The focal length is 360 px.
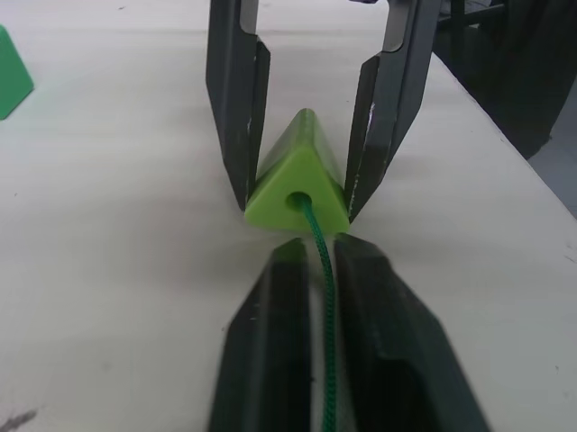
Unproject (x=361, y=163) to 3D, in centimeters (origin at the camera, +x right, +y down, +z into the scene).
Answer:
(2.0, -1.4, 10.1)

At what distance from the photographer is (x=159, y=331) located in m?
0.09

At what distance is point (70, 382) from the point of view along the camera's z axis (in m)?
0.08

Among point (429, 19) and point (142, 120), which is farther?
point (142, 120)

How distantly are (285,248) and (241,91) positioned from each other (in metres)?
0.04

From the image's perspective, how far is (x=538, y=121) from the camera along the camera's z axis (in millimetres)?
876

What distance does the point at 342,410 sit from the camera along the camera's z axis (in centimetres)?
7.2

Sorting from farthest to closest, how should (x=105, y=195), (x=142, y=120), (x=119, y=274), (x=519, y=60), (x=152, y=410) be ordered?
(x=519, y=60), (x=142, y=120), (x=105, y=195), (x=119, y=274), (x=152, y=410)

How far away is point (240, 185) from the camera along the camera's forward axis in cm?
10.7

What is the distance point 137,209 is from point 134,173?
20 millimetres

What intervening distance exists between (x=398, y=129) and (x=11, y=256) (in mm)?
117

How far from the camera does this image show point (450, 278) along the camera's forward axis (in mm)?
103

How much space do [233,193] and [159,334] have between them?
5.2 cm

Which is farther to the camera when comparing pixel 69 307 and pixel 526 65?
pixel 526 65

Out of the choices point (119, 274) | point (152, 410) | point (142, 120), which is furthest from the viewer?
point (142, 120)

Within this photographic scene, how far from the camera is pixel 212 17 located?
0.315 feet

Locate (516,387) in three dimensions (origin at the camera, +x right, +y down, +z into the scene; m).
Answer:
(0.054, 0.042, 0.083)

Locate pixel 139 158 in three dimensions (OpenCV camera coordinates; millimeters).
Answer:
(-57, -21, 135)

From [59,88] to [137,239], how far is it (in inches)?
4.49

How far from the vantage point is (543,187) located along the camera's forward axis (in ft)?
0.44

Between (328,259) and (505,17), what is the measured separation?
91.0 cm

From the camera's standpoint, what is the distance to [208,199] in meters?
0.12
